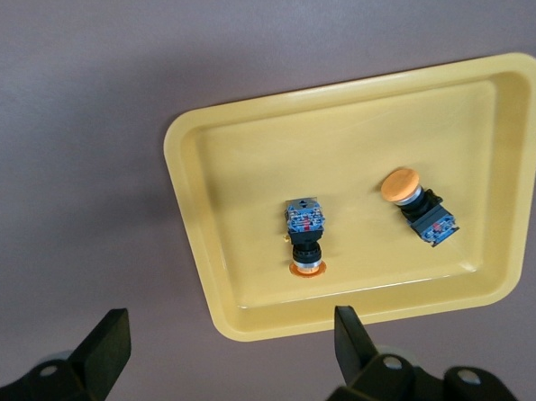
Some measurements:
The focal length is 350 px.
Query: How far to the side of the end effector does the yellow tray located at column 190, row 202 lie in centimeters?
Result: left 4.9 cm
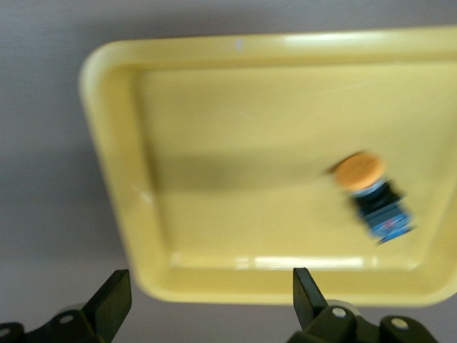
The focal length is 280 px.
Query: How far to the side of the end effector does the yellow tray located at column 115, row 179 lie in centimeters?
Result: left 8.6 cm
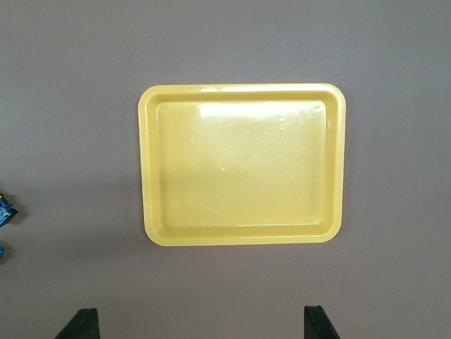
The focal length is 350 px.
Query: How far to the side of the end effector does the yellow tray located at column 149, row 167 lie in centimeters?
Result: left 10.9 cm
